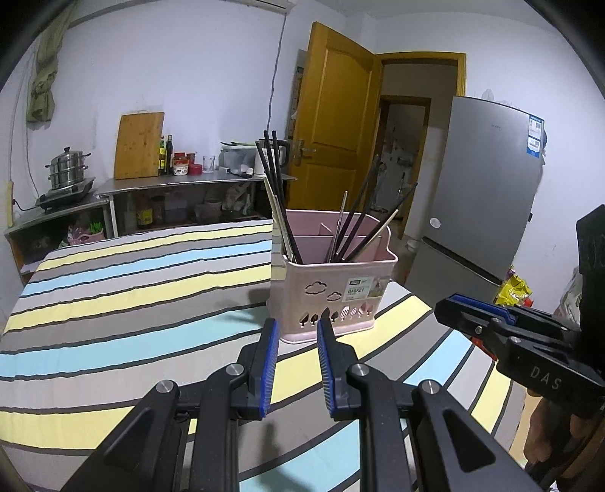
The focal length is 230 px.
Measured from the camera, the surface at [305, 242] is 10.7 inches away.
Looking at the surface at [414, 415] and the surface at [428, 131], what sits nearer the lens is the surface at [414, 415].
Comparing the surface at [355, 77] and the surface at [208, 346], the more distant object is the surface at [355, 77].
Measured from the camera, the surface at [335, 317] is 11.4 inches away.
